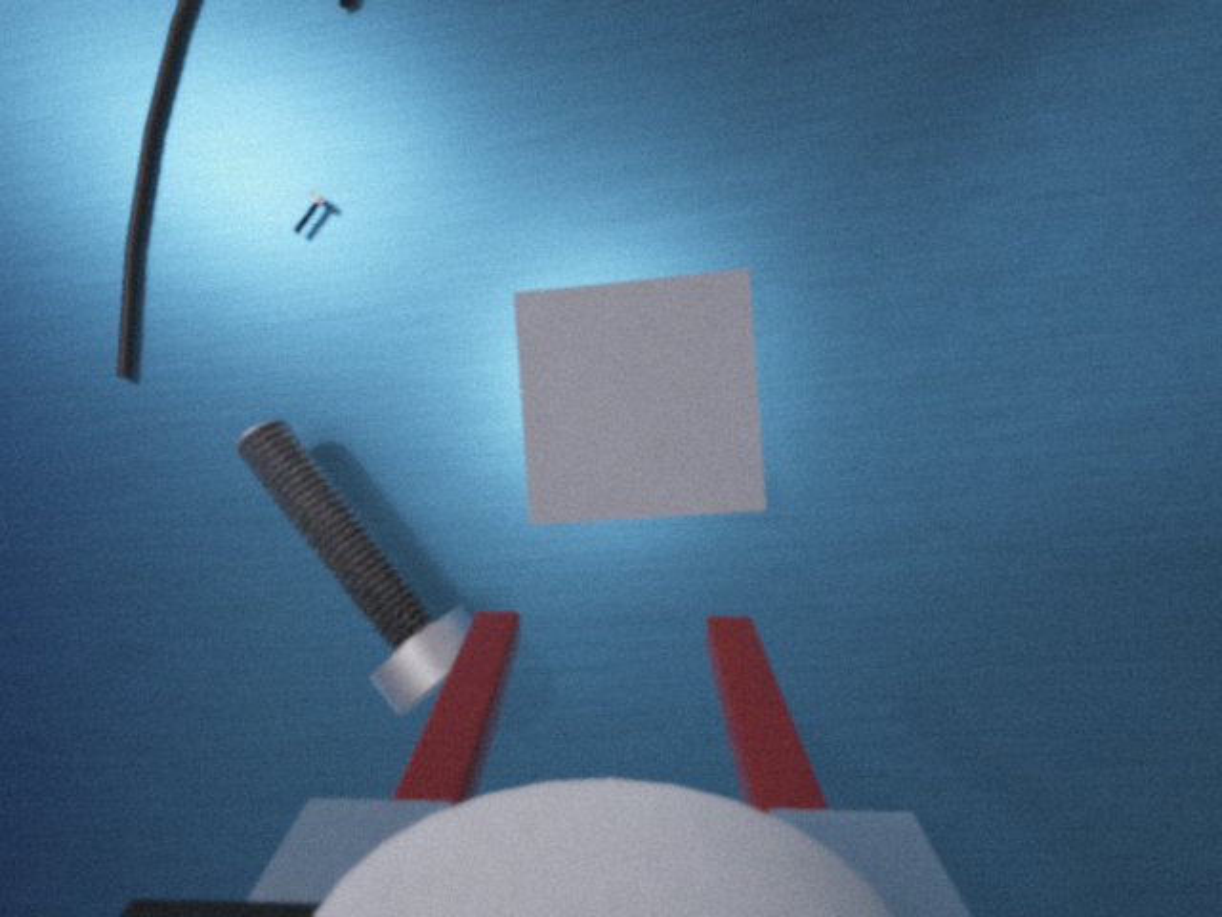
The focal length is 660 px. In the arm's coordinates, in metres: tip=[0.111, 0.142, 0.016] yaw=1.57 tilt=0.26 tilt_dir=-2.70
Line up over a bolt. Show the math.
Bolt: pixel (356, 566)
Spot straight below the gripper: (639, 571)
Offset right in the picture ~ -0.095 m
Offset up in the picture ~ 0.003 m
Picture right, in the arm's axes = (cos(yaw), sin(yaw)) = (cos(1.57), sin(1.57)) = (0.001, 1.000)
Picture up, in the arm's axes = (-sin(yaw), cos(yaw)) = (-1.000, 0.001)
Move = offset right * picture right + offset up * picture up = -0.095 * (0.001, 1.000) + 0.003 * (-1.000, 0.001) = (-0.003, -0.095) m
Target = tip + move = (0.111, 0.142) + (-0.003, -0.095) = (0.108, 0.047) m
Distance to move = sqrt((-0.003)**2 + (-0.095)**2) = 0.095 m
Lined up to begin with (within 0.02 m)? 0.095 >= 0.02, so no
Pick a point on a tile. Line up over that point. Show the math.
Tile: pixel (640, 398)
Spot straight below the gripper: (639, 571)
Offset right in the picture ~ 0.000 m
Offset up in the picture ~ 0.062 m
Picture right, in the arm's axes = (cos(yaw), sin(yaw)) = (cos(1.57), sin(1.57)) = (0.001, 1.000)
Picture up, in the arm's axes = (-sin(yaw), cos(yaw)) = (-1.000, 0.001)
Move = offset right * picture right + offset up * picture up = 0.000 * (0.001, 1.000) + 0.062 * (-1.000, 0.001) = (-0.062, 0.000) m
Target = tip + move = (0.111, 0.142) + (-0.062, 0.000) = (0.049, 0.142) m
Distance to move = sqrt((-0.062)**2 + 0.000**2) = 0.062 m
Lined up to begin with (within 0.02 m)? 0.062 >= 0.02, so no
